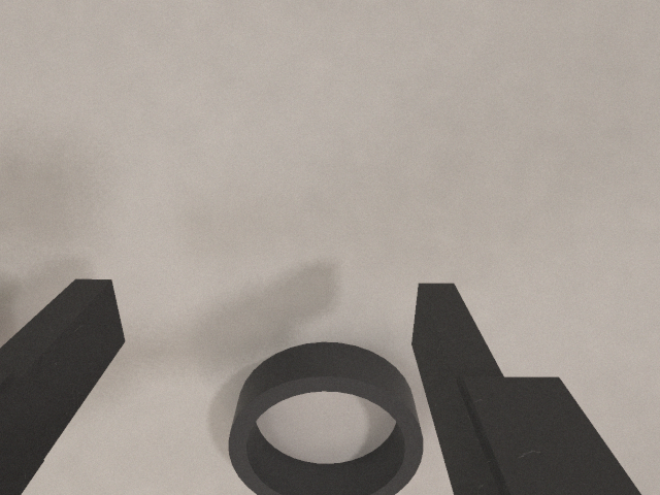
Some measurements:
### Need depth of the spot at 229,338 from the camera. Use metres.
approximately 0.210 m

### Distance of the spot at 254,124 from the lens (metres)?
approximately 0.168 m

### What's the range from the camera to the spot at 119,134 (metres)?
approximately 0.169 m

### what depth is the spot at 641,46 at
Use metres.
approximately 0.157 m

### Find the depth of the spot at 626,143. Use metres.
approximately 0.171 m

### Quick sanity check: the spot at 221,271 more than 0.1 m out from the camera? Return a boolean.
true

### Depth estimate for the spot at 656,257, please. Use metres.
approximately 0.192 m

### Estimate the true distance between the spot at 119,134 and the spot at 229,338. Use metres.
approximately 0.102 m

